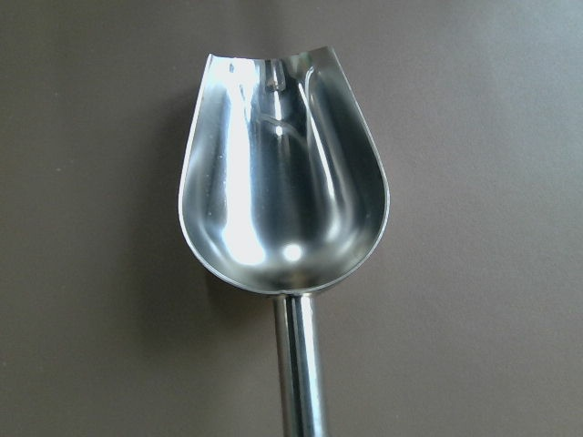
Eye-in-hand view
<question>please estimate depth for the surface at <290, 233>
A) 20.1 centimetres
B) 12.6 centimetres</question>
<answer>A)</answer>
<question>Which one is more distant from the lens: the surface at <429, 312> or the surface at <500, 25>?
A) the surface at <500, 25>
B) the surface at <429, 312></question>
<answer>A)</answer>
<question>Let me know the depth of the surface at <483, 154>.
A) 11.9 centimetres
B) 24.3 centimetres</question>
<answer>B)</answer>
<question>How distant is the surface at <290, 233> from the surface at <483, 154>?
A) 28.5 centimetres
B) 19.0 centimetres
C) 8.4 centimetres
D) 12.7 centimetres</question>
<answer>D)</answer>
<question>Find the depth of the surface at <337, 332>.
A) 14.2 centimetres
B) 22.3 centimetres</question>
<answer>B)</answer>
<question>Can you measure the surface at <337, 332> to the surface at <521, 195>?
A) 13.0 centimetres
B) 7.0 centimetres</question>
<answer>A)</answer>
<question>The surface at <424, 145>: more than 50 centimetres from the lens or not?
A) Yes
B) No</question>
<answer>B)</answer>
